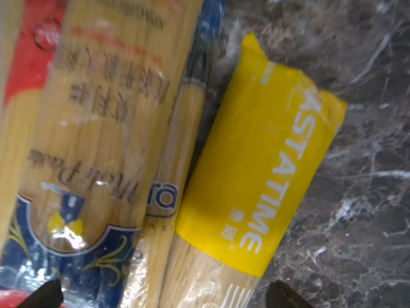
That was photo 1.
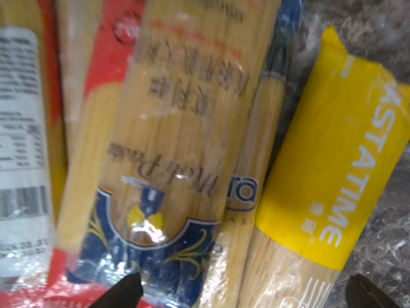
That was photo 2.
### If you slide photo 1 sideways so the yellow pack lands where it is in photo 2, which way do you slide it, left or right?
right

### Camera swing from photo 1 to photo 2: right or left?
left

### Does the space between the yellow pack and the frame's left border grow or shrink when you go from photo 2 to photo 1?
shrink

